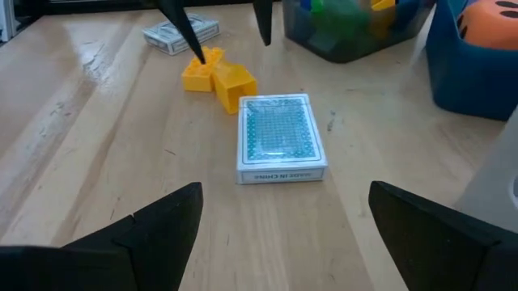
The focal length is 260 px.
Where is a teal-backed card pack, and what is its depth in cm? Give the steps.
Position in the image: (281, 154)
Opposite edges: (238, 140), (319, 136)
Apparent size = sqrt((319 - 238)^2 + (140 - 136)^2) = 81 px
Physical size: about 6.4 cm
Distance from the camera = focal length * physical size / apparent size = 260 * 6.4 / 81 = 20.5 cm
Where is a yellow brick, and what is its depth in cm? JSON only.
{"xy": [197, 80], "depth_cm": 28.3}
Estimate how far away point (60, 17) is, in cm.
47.2
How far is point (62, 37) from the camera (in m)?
0.408
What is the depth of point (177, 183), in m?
0.206
